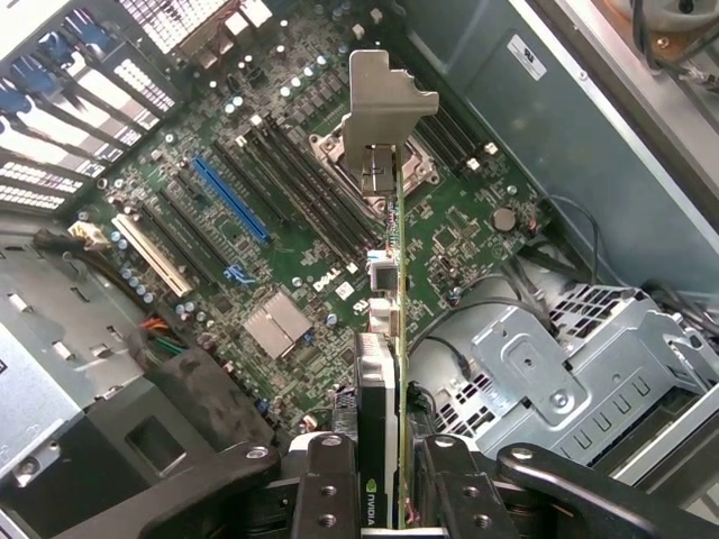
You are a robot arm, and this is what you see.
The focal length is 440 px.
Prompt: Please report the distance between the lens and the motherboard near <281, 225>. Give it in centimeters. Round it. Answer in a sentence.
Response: The camera is separated from the motherboard near <281, 225> by 38 centimeters.

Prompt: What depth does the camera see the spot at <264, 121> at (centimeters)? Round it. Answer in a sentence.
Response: Seen from the camera, the spot at <264, 121> lies at a depth of 37 centimeters.

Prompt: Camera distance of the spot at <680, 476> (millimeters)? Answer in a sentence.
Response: Seen from the camera, the spot at <680, 476> lies at a depth of 245 millimeters.

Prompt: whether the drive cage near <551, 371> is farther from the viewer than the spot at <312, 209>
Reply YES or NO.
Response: NO

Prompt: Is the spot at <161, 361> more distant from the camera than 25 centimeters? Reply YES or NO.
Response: YES

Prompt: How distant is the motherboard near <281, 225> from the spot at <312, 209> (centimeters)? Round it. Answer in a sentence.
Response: As the crow flies, the spot at <312, 209> to the motherboard near <281, 225> is 3 centimeters.

